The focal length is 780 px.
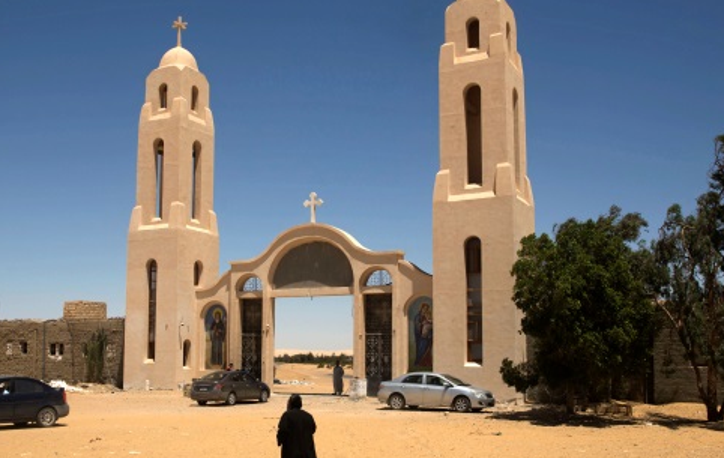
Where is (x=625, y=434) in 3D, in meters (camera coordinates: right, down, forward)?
(6.20, 4.86, 18.46)

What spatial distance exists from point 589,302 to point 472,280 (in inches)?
319

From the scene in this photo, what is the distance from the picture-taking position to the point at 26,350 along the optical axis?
122 ft

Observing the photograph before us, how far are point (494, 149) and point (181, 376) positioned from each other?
1642 centimetres

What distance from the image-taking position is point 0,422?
62.6ft

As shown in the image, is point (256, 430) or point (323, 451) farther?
point (256, 430)

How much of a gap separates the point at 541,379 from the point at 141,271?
19.7m

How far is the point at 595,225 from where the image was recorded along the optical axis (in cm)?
2225

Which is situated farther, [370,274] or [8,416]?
[370,274]

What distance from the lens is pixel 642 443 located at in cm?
1677

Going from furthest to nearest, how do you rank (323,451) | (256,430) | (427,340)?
(427,340) > (256,430) > (323,451)

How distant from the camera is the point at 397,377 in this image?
26.9 m

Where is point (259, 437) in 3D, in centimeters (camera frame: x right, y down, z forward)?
(-221, 449, 1645)

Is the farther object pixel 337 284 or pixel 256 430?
pixel 337 284

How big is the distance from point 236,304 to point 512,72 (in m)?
14.6

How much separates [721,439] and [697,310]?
3.96 meters

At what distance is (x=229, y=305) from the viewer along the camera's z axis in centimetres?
3329

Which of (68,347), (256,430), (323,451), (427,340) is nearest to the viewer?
(323,451)

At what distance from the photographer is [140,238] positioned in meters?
35.1

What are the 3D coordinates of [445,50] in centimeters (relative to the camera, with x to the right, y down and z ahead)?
(309, -666, 2992)

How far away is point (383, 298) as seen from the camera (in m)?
30.7

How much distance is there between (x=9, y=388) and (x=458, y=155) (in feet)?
57.4

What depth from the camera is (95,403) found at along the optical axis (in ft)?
90.8
